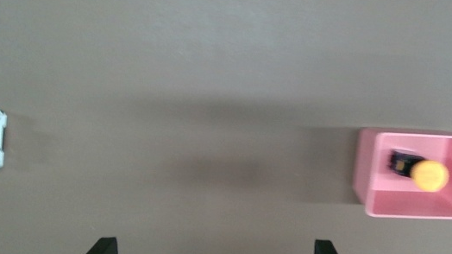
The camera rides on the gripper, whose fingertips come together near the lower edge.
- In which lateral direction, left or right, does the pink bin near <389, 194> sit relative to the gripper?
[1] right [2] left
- [1]
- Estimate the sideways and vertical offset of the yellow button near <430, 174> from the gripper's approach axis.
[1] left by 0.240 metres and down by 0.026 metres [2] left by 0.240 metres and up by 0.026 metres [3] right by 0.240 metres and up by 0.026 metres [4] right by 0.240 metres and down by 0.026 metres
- [4]
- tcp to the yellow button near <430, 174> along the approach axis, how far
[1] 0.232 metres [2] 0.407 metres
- [1]
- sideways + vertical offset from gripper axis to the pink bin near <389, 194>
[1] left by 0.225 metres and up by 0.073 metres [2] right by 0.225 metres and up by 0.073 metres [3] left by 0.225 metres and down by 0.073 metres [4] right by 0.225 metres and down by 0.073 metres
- [4]
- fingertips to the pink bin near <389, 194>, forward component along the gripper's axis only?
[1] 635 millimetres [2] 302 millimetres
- [2]
